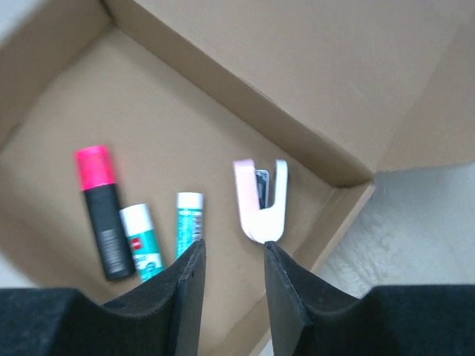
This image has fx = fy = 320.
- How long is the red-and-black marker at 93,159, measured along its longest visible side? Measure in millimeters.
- close to 105 millimeters
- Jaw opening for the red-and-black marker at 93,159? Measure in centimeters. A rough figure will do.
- roughly 2 centimeters
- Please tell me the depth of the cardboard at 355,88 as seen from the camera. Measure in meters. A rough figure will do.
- The camera is 0.23 meters from the cardboard at 355,88.
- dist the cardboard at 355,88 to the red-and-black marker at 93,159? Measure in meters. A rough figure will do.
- About 0.21 meters.
